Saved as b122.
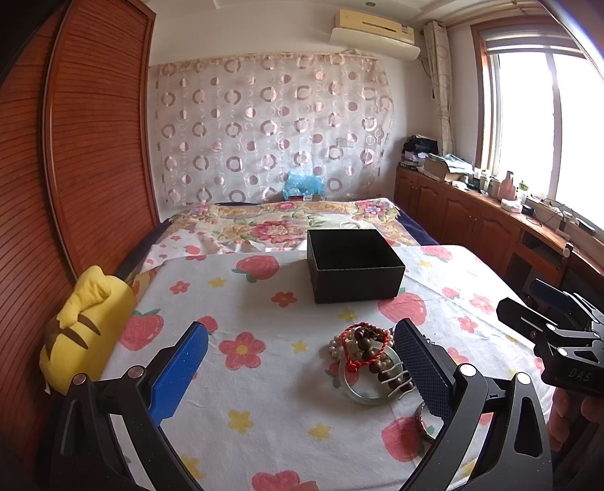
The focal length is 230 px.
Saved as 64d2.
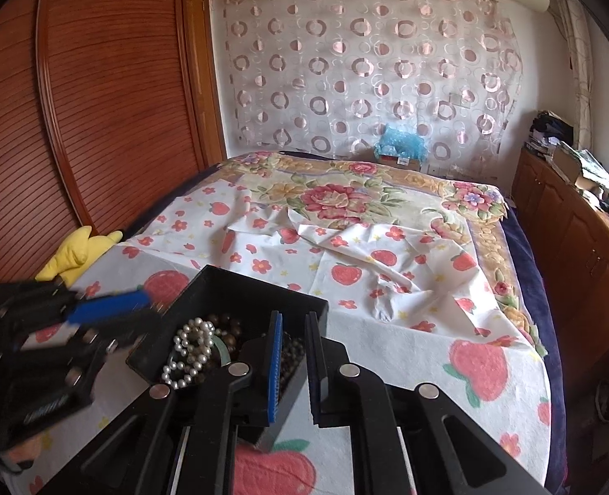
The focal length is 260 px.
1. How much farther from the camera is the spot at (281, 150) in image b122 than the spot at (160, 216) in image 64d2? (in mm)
1174
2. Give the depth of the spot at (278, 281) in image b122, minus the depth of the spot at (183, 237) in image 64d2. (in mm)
-384
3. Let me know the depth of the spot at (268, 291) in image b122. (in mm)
347
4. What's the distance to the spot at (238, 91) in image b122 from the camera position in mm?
1607
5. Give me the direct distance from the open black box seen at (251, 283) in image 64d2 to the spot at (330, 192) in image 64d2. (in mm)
895
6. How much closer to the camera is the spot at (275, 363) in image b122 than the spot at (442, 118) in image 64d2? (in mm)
1231
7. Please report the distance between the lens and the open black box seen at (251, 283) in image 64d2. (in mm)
222
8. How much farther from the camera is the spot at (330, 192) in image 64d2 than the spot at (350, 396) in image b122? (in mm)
864
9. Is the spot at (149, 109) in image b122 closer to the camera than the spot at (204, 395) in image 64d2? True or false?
False.
